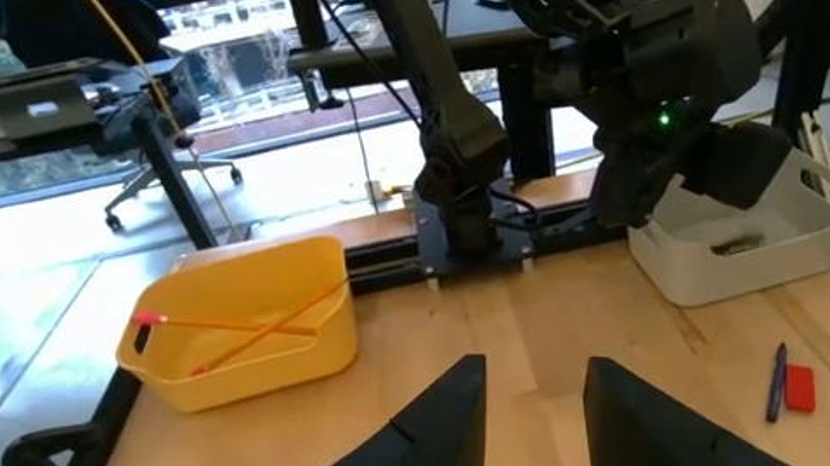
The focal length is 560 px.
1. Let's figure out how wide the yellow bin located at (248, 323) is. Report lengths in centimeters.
21 cm
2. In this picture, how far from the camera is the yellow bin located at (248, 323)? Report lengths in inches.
24 in
